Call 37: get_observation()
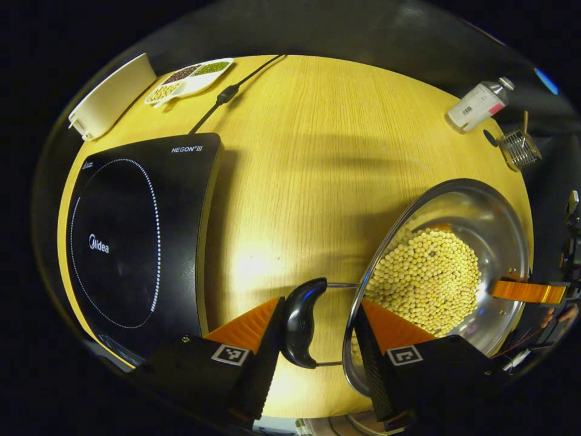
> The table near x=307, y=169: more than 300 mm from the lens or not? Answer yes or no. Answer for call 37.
no
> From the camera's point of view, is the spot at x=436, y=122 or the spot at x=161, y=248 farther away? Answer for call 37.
the spot at x=436, y=122
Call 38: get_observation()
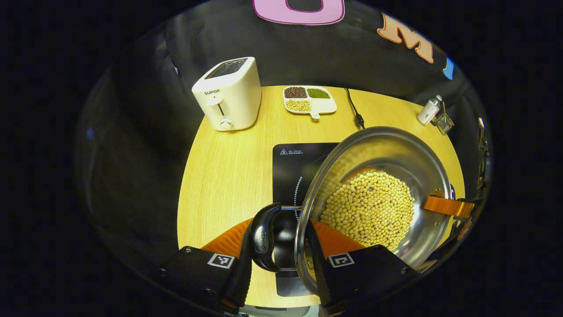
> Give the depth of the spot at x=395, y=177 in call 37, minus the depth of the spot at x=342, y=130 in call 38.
-144 mm
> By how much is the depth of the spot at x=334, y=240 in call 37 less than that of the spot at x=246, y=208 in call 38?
71 mm
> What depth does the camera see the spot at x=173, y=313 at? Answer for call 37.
118 mm
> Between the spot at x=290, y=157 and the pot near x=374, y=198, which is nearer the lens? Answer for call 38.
the pot near x=374, y=198
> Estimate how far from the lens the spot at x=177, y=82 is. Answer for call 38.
399 mm
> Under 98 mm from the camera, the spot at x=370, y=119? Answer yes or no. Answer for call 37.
no
